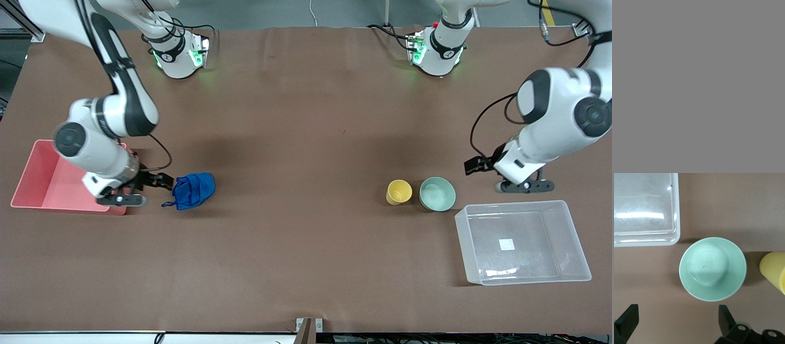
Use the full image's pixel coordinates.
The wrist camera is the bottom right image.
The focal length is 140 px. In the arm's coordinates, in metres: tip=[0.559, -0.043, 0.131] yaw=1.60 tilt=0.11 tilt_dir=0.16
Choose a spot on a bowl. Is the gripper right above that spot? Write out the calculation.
Bowl: at (712, 268)
Where the gripper would land: (681, 277)
Offset right in the picture ≈ 0.067 m
Offset up in the picture ≈ 0.017 m
Picture right, in the arm's axes = (cos(yaw), sin(yaw)) = (cos(1.60), sin(1.60)) = (-0.029, 1.000)
Picture up, in the arm's axes = (-sin(yaw), cos(yaw)) = (-1.000, -0.029)
Move = offset right * picture right + offset up * picture up = 0.067 * (-0.029, 1.000) + 0.017 * (-1.000, -0.029) = (-0.019, 0.067) m
New position = tip + move = (0.559, -0.043) + (-0.019, 0.067) = (0.540, 0.024) m
Length of the move = sqrt((-0.019)^2 + 0.067^2) = 0.070 m
Lined up (within 0.02 m)? 0.070 >= 0.02, so no
